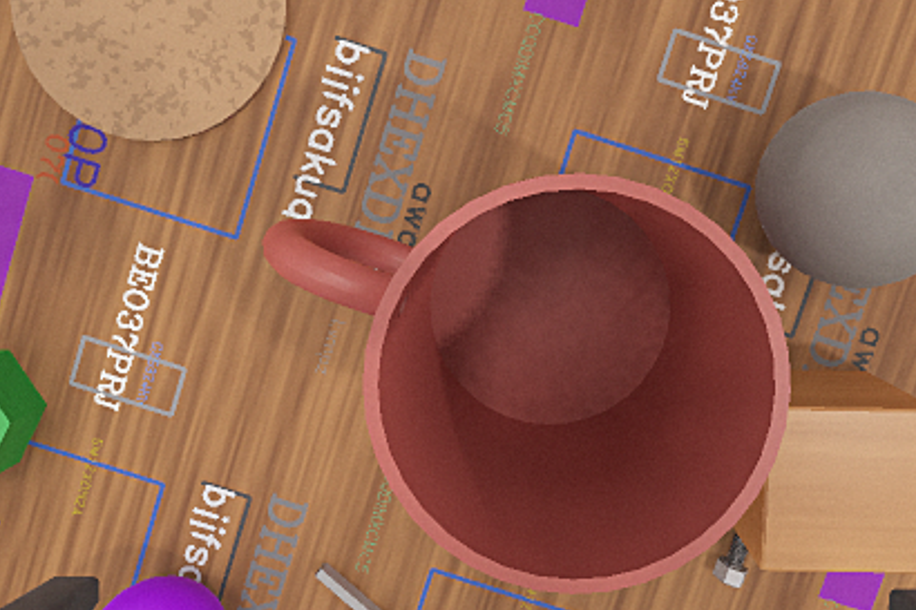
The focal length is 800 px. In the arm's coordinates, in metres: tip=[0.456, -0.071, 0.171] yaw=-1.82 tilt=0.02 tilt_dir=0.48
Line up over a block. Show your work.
Block: at (847, 479)
Where the gripper would land: (503, 348)
Gap right in the image ≈ 0.095 m
Gap up in the image ≈ -0.025 m
Image right, in the arm's axes = (cos(yaw), sin(yaw)) = (cos(-1.82), sin(-1.82)) = (-0.247, -0.969)
Image up, in the arm's axes = (-sin(yaw), cos(yaw)) = (0.969, -0.247)
Move = gap right · image right + gap up · image up = 0.095 · (-0.247, -0.969) + (-0.025) · (0.969, -0.247) = (-0.048, -0.086) m
Goal = tip + move = (0.456, -0.071) + (-0.048, -0.086) = (0.408, -0.157) m
Length of the move = √((-0.048)² + (-0.086)²) = 0.098 m
Lined up before the move (within 0.02 m)? 0.098 ≥ 0.02, so no
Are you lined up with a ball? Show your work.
Ball: at (863, 188)
Where the gripper would land: (503, 348)
Gap right in the image ≈ 0.091 m
Gap up in the image ≈ 0.054 m
Image right, in the arm's axes = (cos(yaw), sin(yaw)) = (cos(-1.82), sin(-1.82)) = (-0.247, -0.969)
Image up, in the arm's axes = (-sin(yaw), cos(yaw)) = (0.969, -0.247)
Move = gap right · image right + gap up · image up = 0.091 · (-0.247, -0.969) + 0.054 · (0.969, -0.247) = (0.030, -0.102) m
Goal = tip + move = (0.456, -0.071) + (0.030, -0.102) = (0.486, -0.173) m
Length of the move = √(0.030² + (-0.102)²) = 0.106 m
Lined up (within 0.02 m)? 0.106 ≥ 0.02, so no
